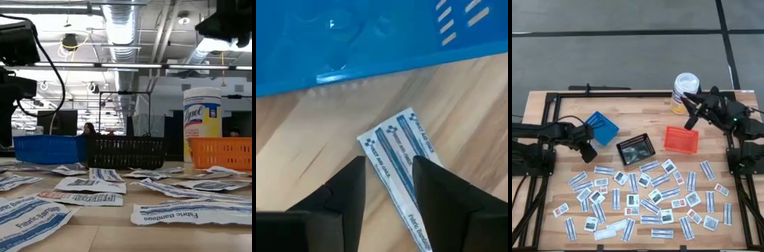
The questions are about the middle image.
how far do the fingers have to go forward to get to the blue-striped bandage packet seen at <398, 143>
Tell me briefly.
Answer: Looks like 3.4 cm.
